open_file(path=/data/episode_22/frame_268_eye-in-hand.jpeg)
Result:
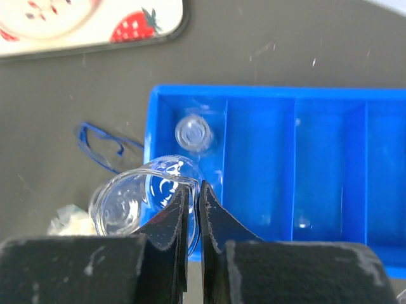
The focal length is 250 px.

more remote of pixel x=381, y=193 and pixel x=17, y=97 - pixel x=17, y=97
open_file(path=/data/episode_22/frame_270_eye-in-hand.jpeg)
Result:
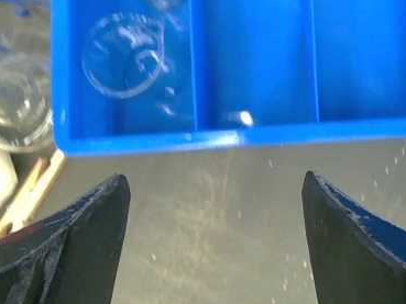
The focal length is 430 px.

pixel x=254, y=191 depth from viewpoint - 35 centimetres
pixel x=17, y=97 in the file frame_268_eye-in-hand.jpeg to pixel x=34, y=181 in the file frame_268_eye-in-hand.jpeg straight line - 14 centimetres
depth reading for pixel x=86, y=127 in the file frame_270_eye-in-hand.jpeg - 31 centimetres
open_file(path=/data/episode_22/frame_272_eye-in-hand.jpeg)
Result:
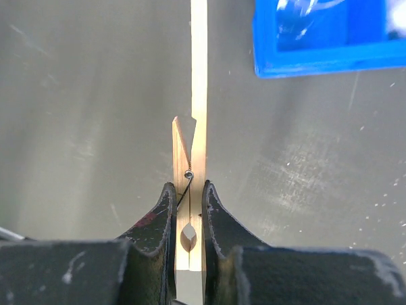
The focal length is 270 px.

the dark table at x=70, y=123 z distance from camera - 28 centimetres
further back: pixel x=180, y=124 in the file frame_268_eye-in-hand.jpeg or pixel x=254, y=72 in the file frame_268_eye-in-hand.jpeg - pixel x=254, y=72 in the file frame_268_eye-in-hand.jpeg
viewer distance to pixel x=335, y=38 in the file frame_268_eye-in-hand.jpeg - 36 centimetres
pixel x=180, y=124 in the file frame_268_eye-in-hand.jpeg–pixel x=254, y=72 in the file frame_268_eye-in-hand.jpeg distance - 16 centimetres
